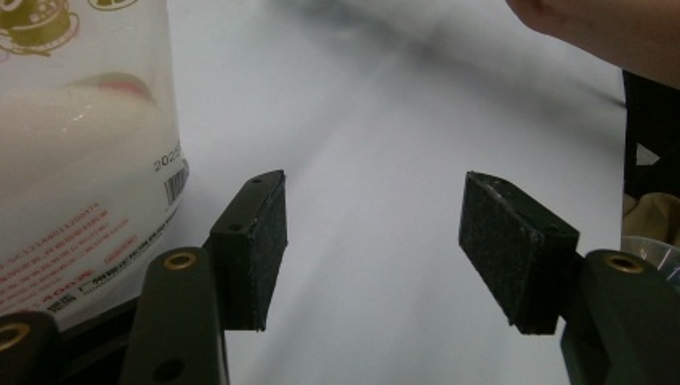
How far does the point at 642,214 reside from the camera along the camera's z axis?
33.9 cm

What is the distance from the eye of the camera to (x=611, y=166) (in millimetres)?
298

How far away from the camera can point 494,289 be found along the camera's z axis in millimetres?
89

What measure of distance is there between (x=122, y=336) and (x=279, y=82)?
20.8 cm

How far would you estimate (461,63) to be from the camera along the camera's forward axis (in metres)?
0.313

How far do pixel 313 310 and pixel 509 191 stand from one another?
0.115 m

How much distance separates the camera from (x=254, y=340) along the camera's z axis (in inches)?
6.23

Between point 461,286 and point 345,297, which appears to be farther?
point 461,286

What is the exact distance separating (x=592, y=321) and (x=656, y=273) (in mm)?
16

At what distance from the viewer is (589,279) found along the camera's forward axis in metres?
0.066

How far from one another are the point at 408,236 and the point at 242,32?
19.3 cm

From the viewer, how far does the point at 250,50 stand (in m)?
0.254

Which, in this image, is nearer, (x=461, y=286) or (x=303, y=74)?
(x=461, y=286)

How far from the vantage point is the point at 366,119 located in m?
0.247

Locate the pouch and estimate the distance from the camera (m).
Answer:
[82,161], 0.099 m

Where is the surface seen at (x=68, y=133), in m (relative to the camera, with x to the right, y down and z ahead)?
(-0.073, -0.016, 0.094)

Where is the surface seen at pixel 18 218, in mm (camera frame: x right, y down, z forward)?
(-84, 7, 91)
